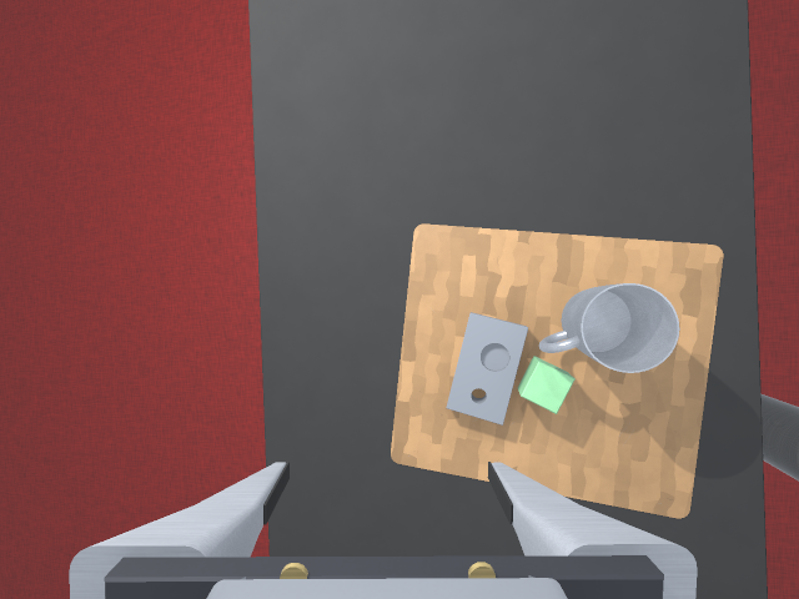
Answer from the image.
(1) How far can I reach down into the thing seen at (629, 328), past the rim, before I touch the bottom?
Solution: 105 mm
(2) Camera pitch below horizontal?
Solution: 78 deg
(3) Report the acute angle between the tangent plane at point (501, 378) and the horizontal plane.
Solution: 1 deg
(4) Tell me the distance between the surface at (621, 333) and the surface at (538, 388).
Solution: 120 mm
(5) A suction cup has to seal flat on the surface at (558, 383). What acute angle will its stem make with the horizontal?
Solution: 90 deg
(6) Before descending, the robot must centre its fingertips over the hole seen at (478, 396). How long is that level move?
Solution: 67 mm
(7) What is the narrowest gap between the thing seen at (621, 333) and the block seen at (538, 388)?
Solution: 14 mm
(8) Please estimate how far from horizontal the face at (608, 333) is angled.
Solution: 0 deg
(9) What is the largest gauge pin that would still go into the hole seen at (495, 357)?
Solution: 34 mm
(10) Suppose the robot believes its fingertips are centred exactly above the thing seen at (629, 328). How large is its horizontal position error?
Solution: 165 mm
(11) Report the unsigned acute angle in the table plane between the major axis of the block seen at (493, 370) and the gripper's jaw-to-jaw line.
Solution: 77 deg
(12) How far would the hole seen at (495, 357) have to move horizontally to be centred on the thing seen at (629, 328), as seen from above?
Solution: 124 mm
